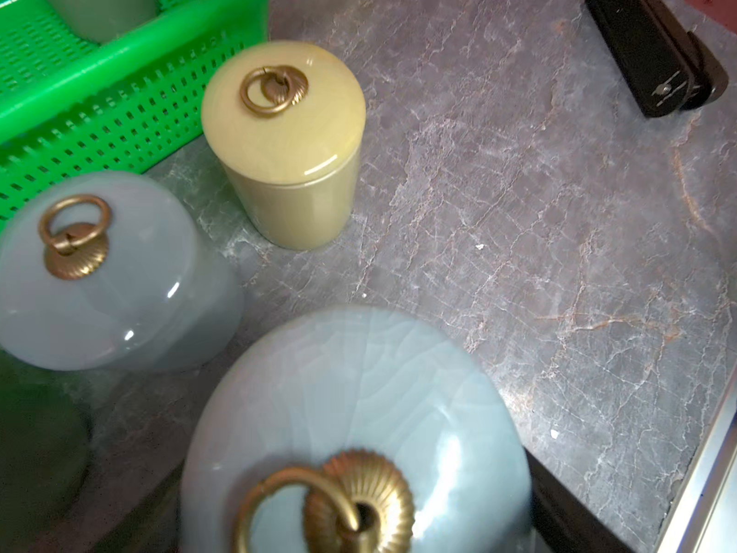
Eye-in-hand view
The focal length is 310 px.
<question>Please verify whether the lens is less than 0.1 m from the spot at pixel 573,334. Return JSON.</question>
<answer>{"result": false}</answer>
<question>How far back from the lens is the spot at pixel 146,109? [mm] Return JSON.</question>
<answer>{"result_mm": 176}</answer>
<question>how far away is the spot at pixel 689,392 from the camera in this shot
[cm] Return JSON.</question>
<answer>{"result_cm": 22.6}</answer>
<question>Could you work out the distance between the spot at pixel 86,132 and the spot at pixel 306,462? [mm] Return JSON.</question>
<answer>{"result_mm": 200}</answer>
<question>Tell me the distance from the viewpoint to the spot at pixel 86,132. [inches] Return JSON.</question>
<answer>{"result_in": 6.3}</answer>
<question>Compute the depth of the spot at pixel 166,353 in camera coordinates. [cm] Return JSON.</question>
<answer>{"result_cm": 14.0}</answer>
